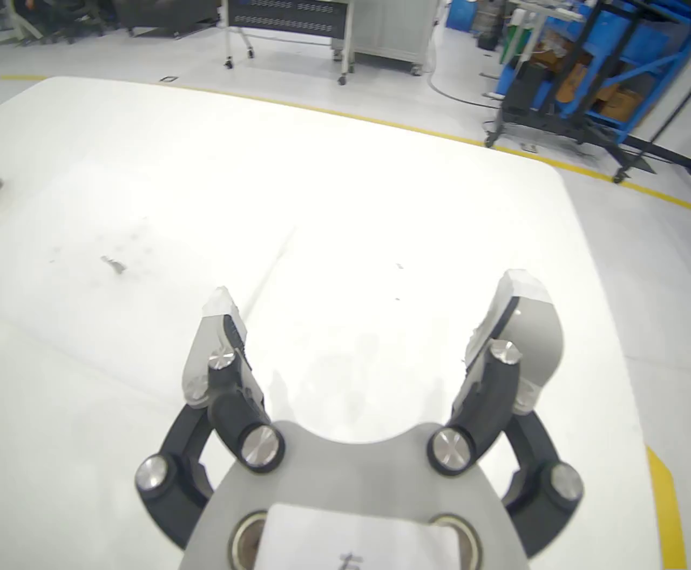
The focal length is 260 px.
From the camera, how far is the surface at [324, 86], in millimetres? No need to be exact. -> 2270 mm
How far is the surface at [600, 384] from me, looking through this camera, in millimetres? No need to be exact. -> 206 mm
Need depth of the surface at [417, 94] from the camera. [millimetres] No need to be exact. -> 2385 mm
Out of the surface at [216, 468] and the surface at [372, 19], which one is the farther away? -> the surface at [372, 19]
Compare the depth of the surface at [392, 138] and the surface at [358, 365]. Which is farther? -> the surface at [392, 138]
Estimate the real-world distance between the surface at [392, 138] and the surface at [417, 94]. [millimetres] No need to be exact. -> 2551 mm
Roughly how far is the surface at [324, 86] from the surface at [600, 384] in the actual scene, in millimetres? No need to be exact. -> 2757 mm
